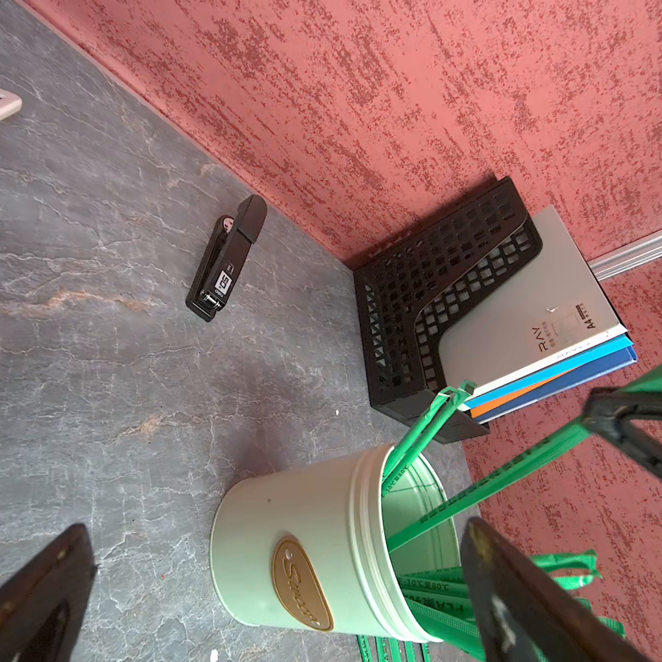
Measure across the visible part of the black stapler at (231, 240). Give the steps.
Physical size: about 14.7 cm
Endpoints: (197, 314), (253, 194)
Size in the image = sqrt((253 - 197)^2 + (314 - 194)^2) = 132 px
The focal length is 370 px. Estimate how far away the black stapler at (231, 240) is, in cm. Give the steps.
Distance from the camera = focal length * physical size / size in the image = 370 * 14.7 / 132 = 41.2 cm
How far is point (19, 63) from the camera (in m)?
0.33
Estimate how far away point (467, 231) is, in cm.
56.0
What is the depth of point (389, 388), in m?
0.56
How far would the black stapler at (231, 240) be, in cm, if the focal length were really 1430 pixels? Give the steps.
Distance from the camera = focal length * physical size / size in the image = 1430 * 14.7 / 132 = 159.2 cm
